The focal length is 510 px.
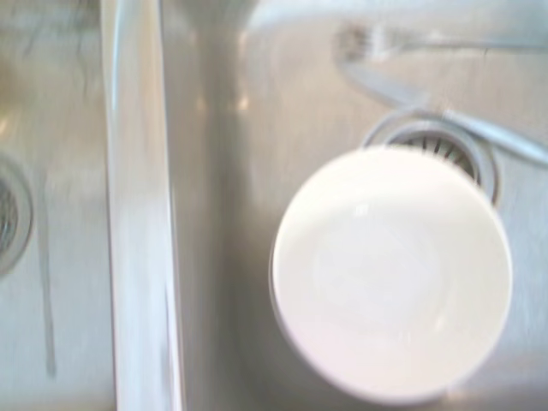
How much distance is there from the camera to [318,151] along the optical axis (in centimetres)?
42.8

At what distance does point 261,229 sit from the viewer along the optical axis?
0.421m

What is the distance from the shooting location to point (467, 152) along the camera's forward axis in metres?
0.430

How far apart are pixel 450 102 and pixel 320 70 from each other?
11.2 centimetres

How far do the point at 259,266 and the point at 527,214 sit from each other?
0.221 metres

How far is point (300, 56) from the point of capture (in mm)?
438

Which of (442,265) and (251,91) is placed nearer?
(442,265)

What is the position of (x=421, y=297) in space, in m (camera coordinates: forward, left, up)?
(0.302, -0.082, -0.052)

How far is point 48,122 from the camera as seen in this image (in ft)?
1.396

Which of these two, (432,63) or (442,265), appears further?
(432,63)

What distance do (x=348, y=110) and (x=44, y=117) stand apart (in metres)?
0.252

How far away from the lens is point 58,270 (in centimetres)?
41.3

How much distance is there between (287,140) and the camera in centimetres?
42.8

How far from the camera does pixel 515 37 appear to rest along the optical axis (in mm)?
439

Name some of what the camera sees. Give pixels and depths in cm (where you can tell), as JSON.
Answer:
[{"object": "divider", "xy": [136, 215]}, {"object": "bowl", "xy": [390, 274], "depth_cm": 30.4}]

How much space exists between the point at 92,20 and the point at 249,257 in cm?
23.9

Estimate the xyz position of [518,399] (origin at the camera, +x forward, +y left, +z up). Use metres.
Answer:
(0.403, -0.185, -0.149)
